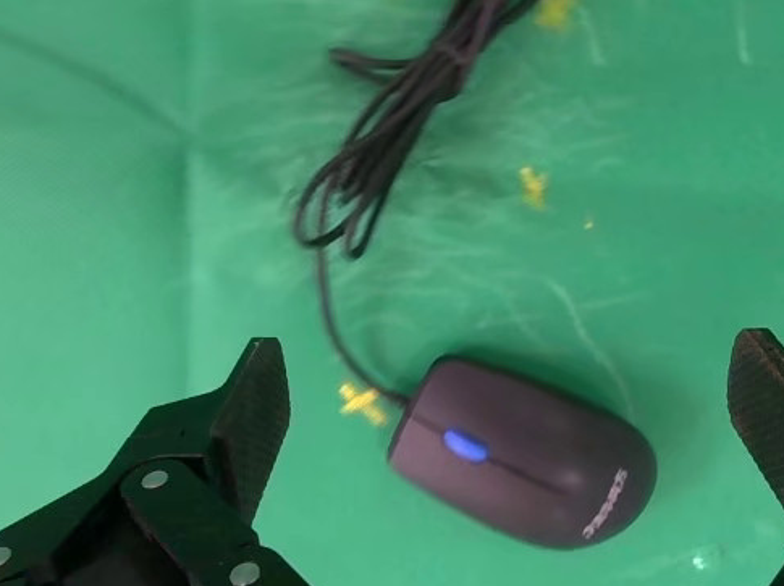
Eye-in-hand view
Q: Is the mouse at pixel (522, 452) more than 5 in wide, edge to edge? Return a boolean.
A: false
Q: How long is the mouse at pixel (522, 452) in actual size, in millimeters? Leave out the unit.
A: 103
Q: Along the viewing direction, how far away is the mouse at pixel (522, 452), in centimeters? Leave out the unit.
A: 26.5
